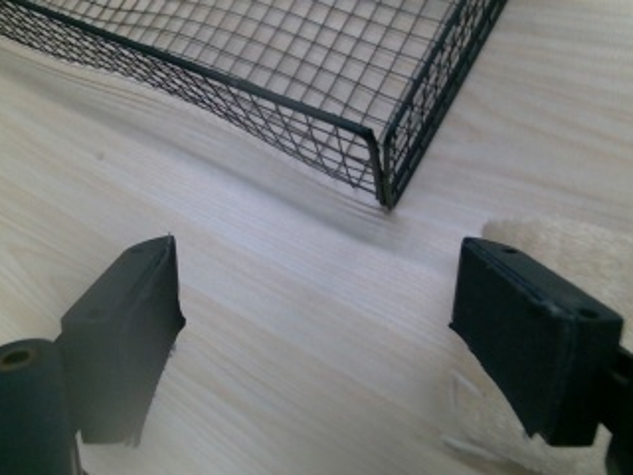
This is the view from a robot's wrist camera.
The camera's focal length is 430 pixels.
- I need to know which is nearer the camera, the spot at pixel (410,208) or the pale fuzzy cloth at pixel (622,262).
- The nearer one is the pale fuzzy cloth at pixel (622,262).
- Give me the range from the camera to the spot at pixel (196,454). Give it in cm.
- That's 20.3 cm.
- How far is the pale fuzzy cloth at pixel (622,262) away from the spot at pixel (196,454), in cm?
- Approximately 18.9 cm.
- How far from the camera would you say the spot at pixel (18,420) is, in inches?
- 1.9 in from the camera.
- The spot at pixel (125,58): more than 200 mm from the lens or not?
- yes
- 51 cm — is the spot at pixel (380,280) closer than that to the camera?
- yes
